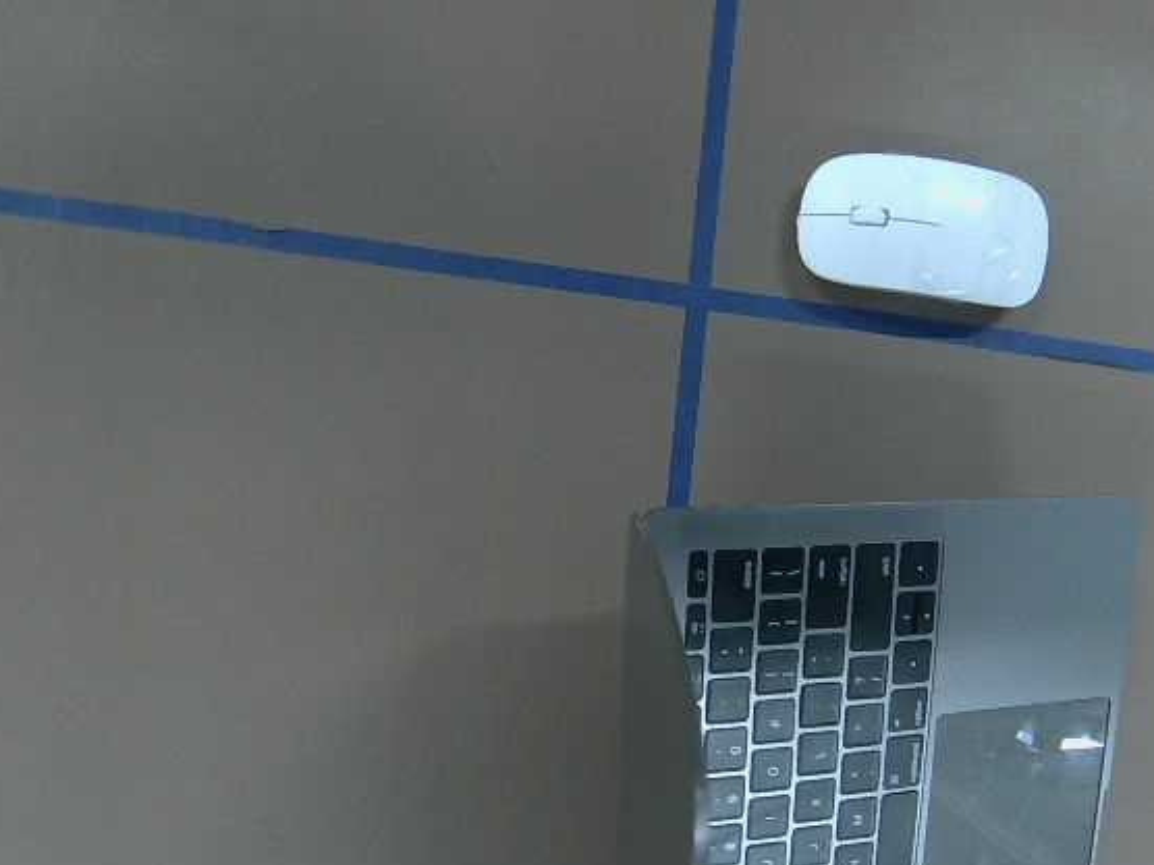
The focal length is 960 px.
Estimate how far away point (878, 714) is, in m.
0.366
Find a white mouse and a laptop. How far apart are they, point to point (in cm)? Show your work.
White mouse: at (918, 227), depth ~ 40.6 cm
Laptop: at (872, 704), depth ~ 36.4 cm
Gap across the image ~ 19.5 cm
Depth gap = 40.6 - 36.4 = 4.2 cm
Total distance = sqrt(gap across the image**2 + depth gap**2) = sqrt(19.5**2 + 4.2**2) = 19.9 cm
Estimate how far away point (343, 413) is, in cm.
39.9
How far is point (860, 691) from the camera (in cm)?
36.1
